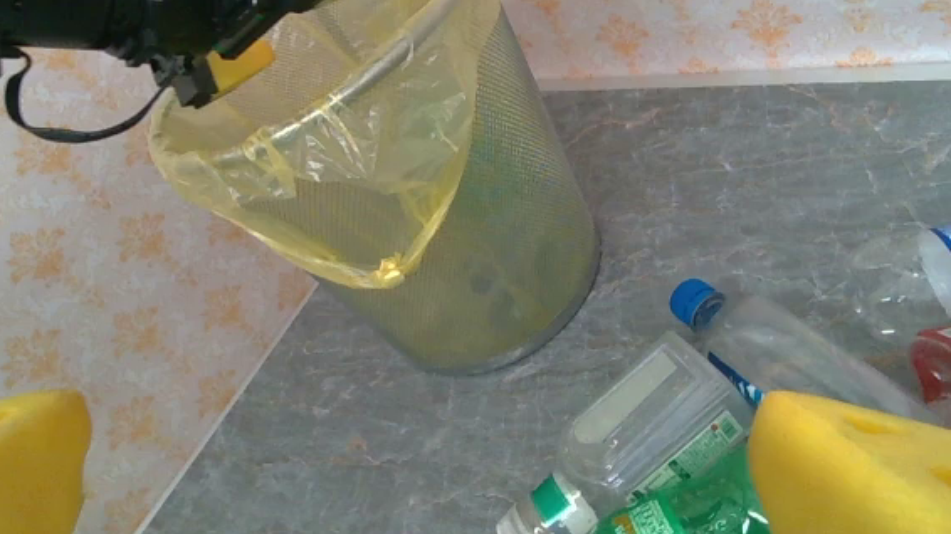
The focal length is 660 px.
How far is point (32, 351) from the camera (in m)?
0.586
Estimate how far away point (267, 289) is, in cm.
75.8
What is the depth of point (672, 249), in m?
0.513
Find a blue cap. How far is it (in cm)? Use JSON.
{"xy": [694, 299], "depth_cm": 42.7}
